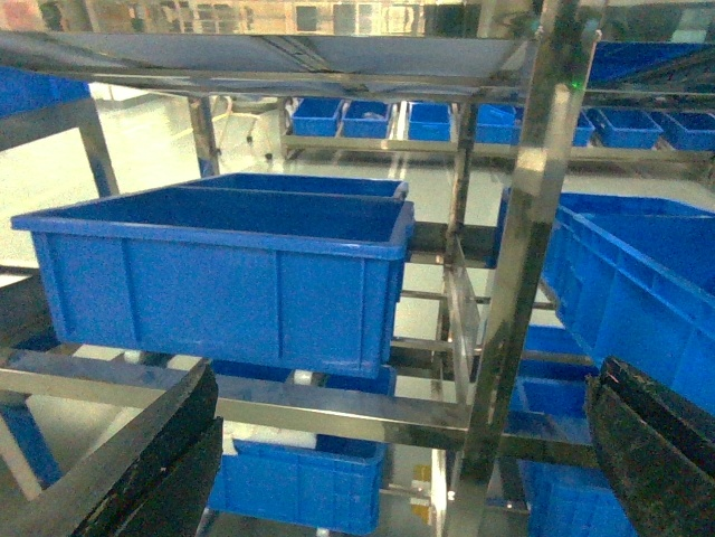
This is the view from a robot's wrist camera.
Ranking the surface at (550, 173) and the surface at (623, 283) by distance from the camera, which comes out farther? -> The surface at (623, 283).
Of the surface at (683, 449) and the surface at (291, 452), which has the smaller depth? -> The surface at (683, 449).
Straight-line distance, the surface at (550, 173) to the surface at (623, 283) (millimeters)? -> Around 267 mm.
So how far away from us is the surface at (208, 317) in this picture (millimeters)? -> Around 546 mm.
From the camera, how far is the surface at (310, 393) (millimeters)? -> Around 530 mm.
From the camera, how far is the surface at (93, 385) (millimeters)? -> Around 547 mm.
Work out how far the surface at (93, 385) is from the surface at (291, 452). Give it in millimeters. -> Around 336 mm.
